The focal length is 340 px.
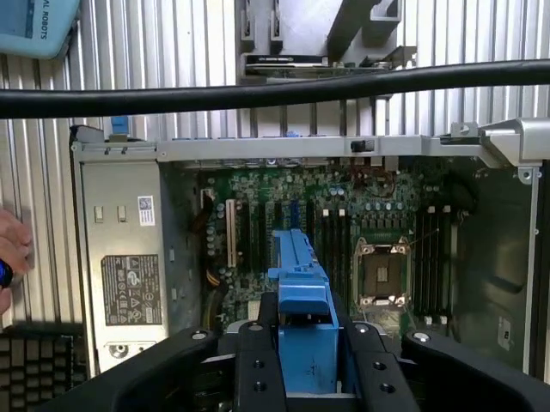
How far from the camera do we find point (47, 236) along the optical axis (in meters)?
0.464

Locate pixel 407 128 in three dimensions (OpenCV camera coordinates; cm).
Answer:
(17.9, -11.0, 45.3)

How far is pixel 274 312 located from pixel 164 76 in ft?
1.328

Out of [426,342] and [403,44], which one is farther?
[403,44]

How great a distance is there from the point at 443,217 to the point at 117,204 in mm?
389

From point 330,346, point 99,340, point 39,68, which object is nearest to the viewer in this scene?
point 330,346

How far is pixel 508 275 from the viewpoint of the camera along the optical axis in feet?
1.098

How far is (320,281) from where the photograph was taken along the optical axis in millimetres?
129

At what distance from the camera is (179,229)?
343 millimetres

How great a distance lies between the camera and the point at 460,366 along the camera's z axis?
3.52 inches

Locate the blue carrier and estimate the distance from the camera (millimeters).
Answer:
[301, 293], 119 millimeters

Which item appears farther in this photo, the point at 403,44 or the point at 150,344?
the point at 403,44

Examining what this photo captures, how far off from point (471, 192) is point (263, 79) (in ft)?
0.928

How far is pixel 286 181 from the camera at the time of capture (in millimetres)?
441

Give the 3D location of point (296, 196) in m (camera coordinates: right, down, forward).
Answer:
(0.029, -0.017, 0.443)

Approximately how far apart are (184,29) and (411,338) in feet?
1.502

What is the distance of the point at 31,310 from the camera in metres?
0.473

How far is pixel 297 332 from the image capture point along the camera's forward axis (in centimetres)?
11.4
